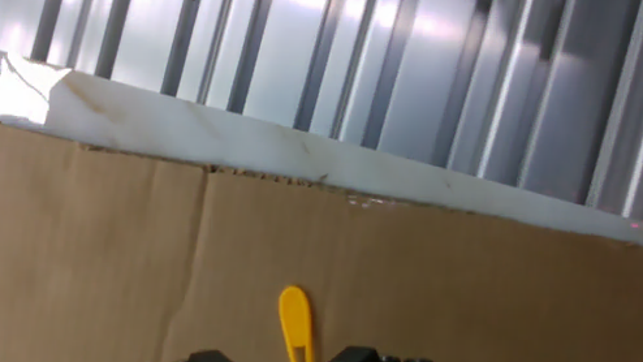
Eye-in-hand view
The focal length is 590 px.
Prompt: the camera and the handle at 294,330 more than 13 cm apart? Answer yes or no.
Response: Yes

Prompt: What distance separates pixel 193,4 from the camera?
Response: ~33.8 cm

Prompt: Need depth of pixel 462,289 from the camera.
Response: ~32.3 cm

